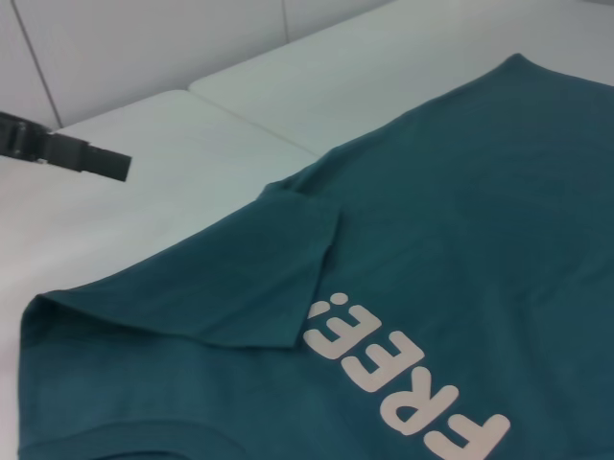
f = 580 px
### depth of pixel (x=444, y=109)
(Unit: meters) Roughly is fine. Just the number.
0.71

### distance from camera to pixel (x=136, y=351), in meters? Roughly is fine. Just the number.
0.44

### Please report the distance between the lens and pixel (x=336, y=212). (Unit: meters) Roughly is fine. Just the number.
0.56

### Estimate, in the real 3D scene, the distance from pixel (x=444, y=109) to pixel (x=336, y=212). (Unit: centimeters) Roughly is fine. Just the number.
24

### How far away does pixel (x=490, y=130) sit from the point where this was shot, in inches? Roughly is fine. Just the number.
26

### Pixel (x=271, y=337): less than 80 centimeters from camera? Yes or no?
yes

